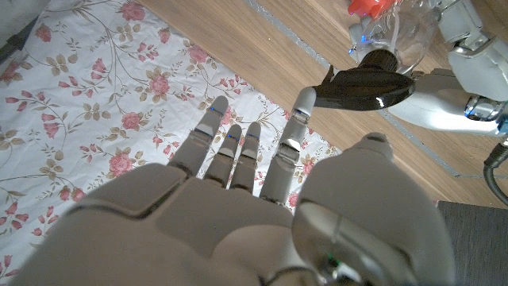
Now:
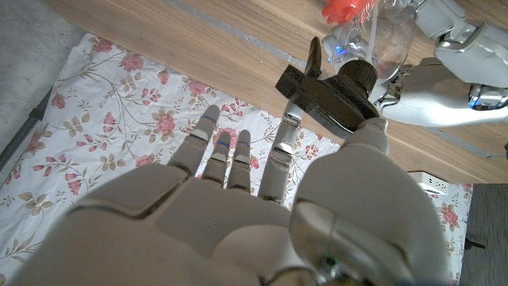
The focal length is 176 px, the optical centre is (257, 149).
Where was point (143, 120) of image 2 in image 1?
[136, 75]
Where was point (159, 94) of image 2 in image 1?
[157, 53]
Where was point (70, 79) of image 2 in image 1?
[59, 12]
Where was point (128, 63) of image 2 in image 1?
[127, 11]
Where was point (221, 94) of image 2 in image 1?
[221, 68]
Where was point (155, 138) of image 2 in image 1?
[146, 97]
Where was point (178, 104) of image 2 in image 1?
[175, 67]
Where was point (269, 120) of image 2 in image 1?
[265, 104]
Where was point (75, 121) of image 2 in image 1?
[61, 59]
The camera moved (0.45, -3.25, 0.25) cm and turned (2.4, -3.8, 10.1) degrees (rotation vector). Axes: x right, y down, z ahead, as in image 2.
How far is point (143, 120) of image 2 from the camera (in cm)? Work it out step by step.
Match in image 1: (136, 75)
Lens distortion: small, but non-square pixels can throw off triangulation
Depth by eye ≈ 54.9 cm
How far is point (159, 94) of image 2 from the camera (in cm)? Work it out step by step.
Match in image 1: (157, 53)
Lens distortion: small, but non-square pixels can throw off triangulation
Depth by eye ≈ 57.1 cm
